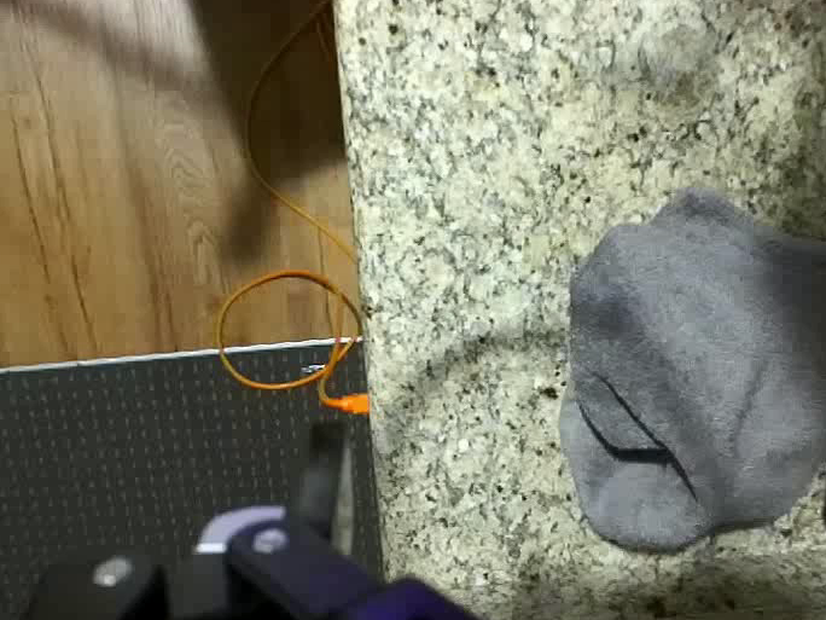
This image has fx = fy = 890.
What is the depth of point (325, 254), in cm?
149.5
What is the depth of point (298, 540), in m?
0.116
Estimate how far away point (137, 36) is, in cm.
137.0
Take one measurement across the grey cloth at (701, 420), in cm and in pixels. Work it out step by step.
Physical size ≈ 24.9 cm
Endpoints: (655, 551), (770, 230)
Apparent size = √((770 − 655)² + (551 − 230)²) = 341 px
